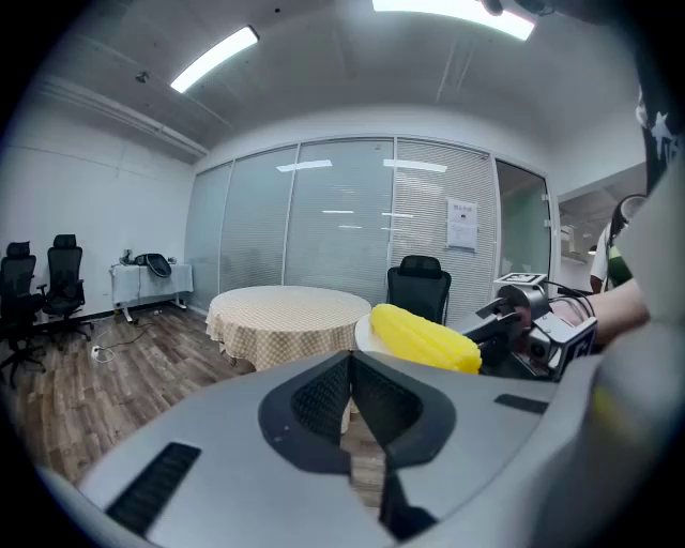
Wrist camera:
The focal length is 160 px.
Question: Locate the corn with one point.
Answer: (x=425, y=339)

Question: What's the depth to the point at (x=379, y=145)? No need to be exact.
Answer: 5 ft

